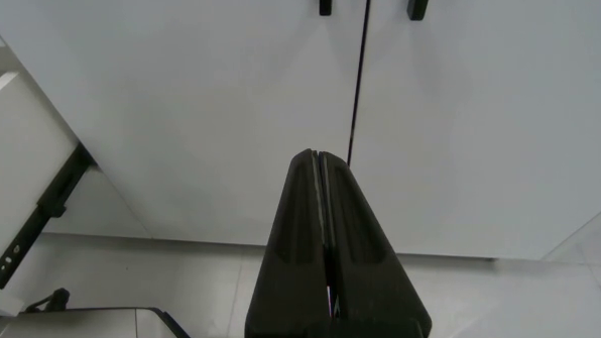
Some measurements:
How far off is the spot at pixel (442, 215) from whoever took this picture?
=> 60.4 centimeters
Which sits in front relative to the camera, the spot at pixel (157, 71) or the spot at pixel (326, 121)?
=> the spot at pixel (157, 71)
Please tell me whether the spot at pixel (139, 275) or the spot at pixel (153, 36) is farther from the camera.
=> the spot at pixel (139, 275)
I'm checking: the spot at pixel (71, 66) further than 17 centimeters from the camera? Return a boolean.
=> true
